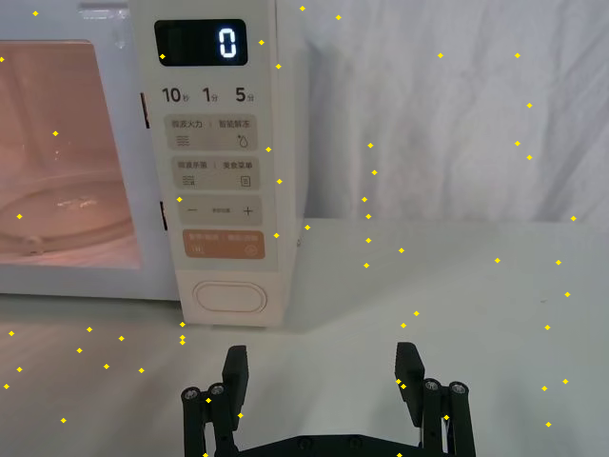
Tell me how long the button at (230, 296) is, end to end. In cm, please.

5.6cm.

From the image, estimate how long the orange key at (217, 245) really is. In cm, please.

5.9cm.

